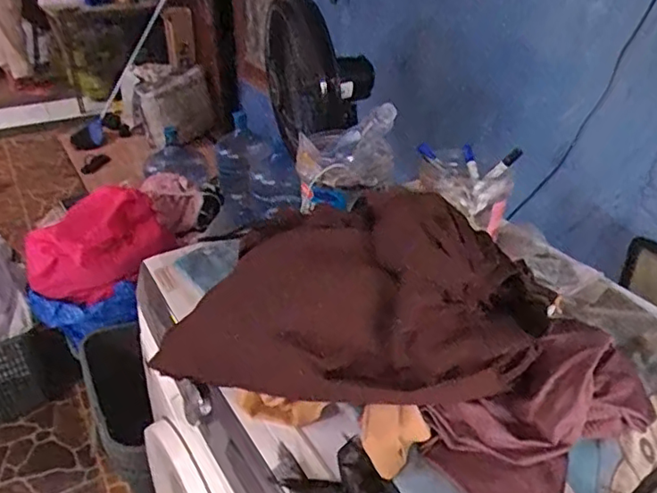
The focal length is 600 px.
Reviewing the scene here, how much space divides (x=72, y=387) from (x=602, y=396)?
5.472ft

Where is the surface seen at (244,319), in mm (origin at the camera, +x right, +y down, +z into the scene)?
(-97, 84, 686)

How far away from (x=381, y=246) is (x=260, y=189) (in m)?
1.926

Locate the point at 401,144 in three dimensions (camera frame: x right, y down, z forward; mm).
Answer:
(199, -280, 1634)

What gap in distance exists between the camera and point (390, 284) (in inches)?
24.14

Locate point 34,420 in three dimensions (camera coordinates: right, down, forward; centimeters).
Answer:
(-92.2, 54.5, 187.2)

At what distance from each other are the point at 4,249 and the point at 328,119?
1.402 m

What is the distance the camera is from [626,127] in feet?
3.908

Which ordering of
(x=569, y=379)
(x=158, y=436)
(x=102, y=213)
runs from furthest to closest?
(x=102, y=213) > (x=158, y=436) > (x=569, y=379)

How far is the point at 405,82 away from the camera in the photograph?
64.66 inches

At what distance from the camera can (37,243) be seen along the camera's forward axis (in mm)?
1621

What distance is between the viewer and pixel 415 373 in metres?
0.591

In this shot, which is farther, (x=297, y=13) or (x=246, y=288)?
(x=297, y=13)

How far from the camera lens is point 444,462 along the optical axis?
0.590m

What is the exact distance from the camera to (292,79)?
1593 mm

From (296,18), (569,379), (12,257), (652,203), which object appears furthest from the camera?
(12,257)

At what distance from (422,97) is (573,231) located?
55.8 centimetres

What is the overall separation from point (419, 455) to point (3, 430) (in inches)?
66.35

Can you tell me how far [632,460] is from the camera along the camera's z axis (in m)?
0.612

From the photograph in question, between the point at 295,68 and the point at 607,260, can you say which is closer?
the point at 607,260

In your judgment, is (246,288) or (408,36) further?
(408,36)

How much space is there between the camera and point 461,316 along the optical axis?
60.1 centimetres

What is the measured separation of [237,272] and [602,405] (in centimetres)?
42.8
